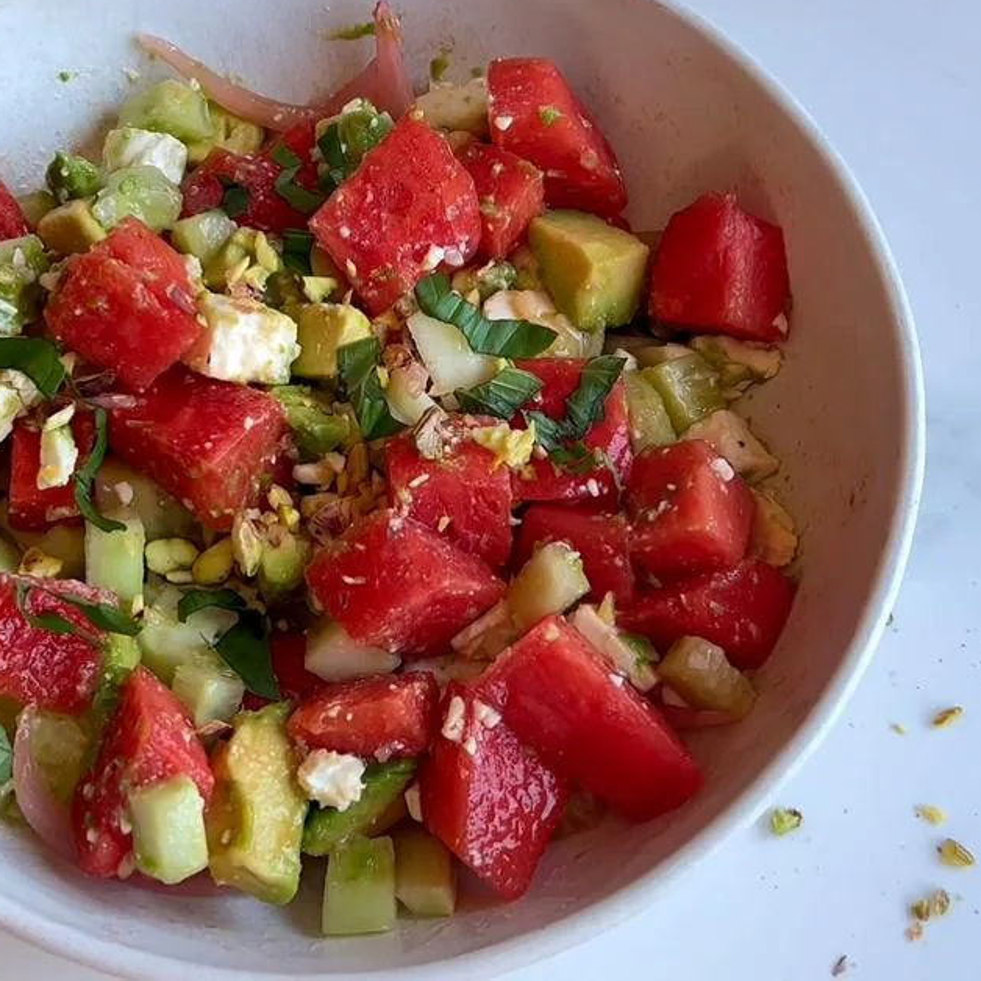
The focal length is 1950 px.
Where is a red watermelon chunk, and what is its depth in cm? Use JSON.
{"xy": [489, 794], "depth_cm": 28.9}
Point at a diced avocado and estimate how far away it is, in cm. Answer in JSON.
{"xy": [258, 808], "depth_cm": 28.5}
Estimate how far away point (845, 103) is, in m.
0.383
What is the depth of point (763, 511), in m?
0.318
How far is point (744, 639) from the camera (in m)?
0.306
